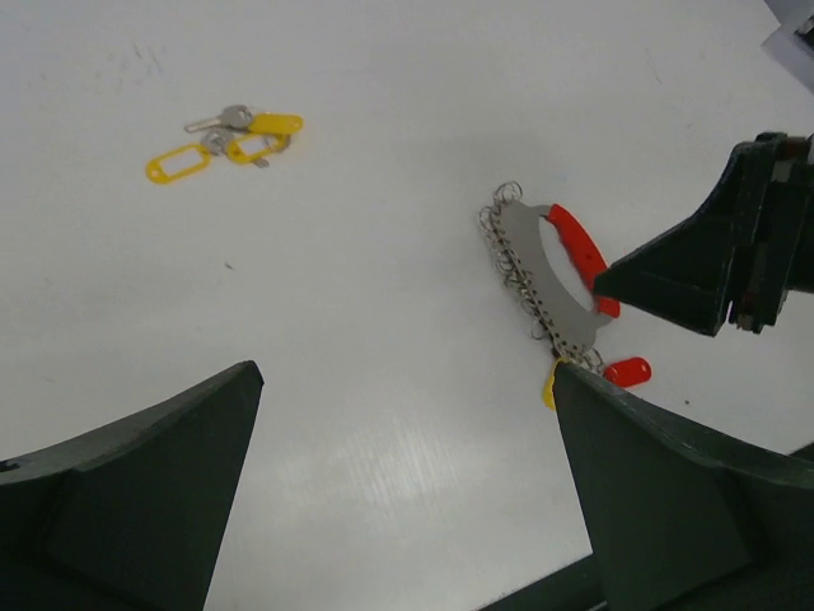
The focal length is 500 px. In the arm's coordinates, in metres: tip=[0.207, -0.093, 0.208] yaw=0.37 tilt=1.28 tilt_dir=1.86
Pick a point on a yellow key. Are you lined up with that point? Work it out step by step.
Yellow key: pixel (187, 159)
Spot straight below the gripper: (325, 450)
Gap right in the picture: about -0.120 m
Gap up in the picture: about 0.213 m
Picture right, in the arm's axes = (cos(yaw), sin(yaw)) = (cos(0.37), sin(0.37)) = (0.932, 0.362)
Picture up, in the arm's axes = (-sin(yaw), cos(yaw)) = (-0.362, 0.932)
Move = gap right * picture right + gap up * picture up = -0.120 * (0.932, 0.362) + 0.213 * (-0.362, 0.932) = (-0.189, 0.155) m
Goal = tip + move = (0.207, -0.093) + (-0.189, 0.155) = (0.018, 0.062) m
Distance to move = sqrt((-0.189)^2 + 0.155^2) = 0.244 m
Lined up (within 0.02 m)? 0.244 >= 0.02, so no
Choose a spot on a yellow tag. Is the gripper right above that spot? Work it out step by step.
Yellow tag: pixel (267, 124)
Spot straight below the gripper: (325, 450)
Gap right in the picture: about -0.064 m
Gap up in the picture: about 0.254 m
Picture right, in the arm's axes = (cos(yaw), sin(yaw)) = (cos(0.37), sin(0.37)) = (0.932, 0.362)
Picture up, in the arm's axes = (-sin(yaw), cos(yaw)) = (-0.362, 0.932)
Move = gap right * picture right + gap up * picture up = -0.064 * (0.932, 0.362) + 0.254 * (-0.362, 0.932) = (-0.152, 0.214) m
Goal = tip + move = (0.207, -0.093) + (-0.152, 0.214) = (0.055, 0.121) m
Distance to move = sqrt((-0.152)^2 + 0.214^2) = 0.262 m
Lined up (within 0.02 m)? 0.262 >= 0.02, so no
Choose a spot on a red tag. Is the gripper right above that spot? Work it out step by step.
Red tag: pixel (631, 372)
Spot straight below the gripper: (325, 450)
Gap right in the picture: about 0.249 m
Gap up in the picture: about 0.071 m
Picture right, in the arm's axes = (cos(yaw), sin(yaw)) = (cos(0.37), sin(0.37)) = (0.932, 0.362)
Picture up, in the arm's axes = (-sin(yaw), cos(yaw)) = (-0.362, 0.932)
Move = gap right * picture right + gap up * picture up = 0.249 * (0.932, 0.362) + 0.071 * (-0.362, 0.932) = (0.206, 0.156) m
Goal = tip + move = (0.207, -0.093) + (0.206, 0.156) = (0.413, 0.063) m
Distance to move = sqrt(0.206^2 + 0.156^2) = 0.258 m
Lined up (within 0.02 m)? 0.258 >= 0.02, so no
